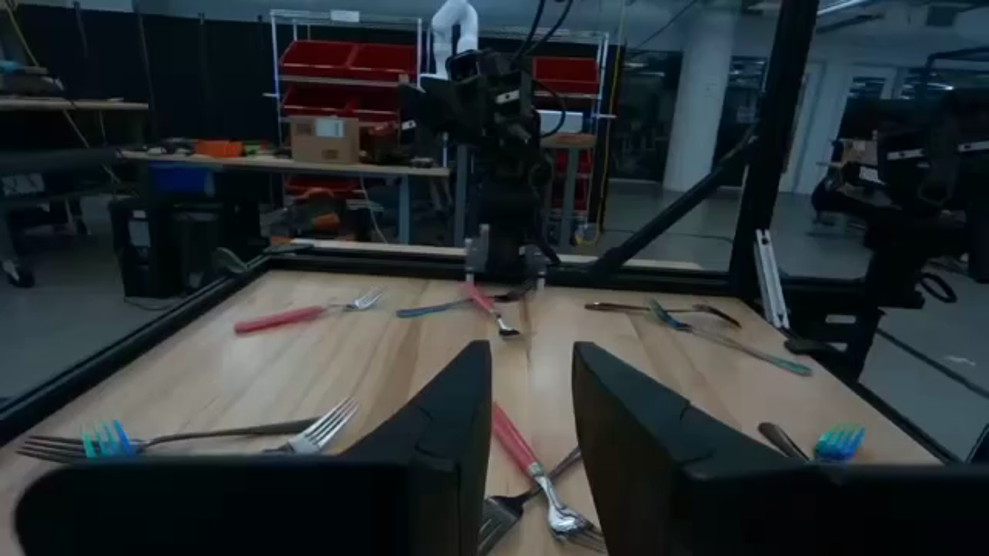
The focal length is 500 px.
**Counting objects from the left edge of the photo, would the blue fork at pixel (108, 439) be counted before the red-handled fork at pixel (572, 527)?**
yes

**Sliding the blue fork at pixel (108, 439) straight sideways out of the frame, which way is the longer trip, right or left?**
right

